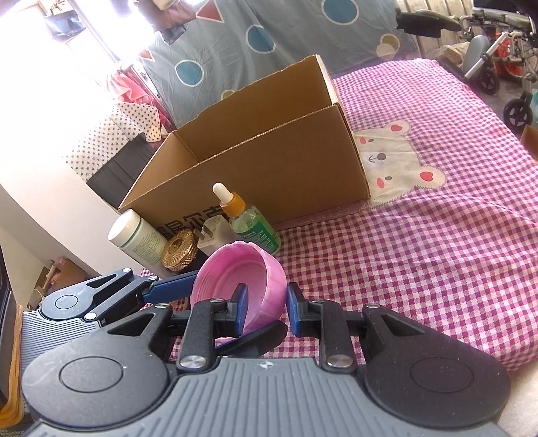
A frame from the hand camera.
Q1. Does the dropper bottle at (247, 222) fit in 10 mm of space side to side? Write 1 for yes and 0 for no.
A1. 0

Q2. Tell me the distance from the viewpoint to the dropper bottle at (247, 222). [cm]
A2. approx. 22.7 cm

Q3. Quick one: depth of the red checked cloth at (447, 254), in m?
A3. approx. 0.161 m

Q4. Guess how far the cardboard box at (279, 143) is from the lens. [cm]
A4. approx. 20.0 cm

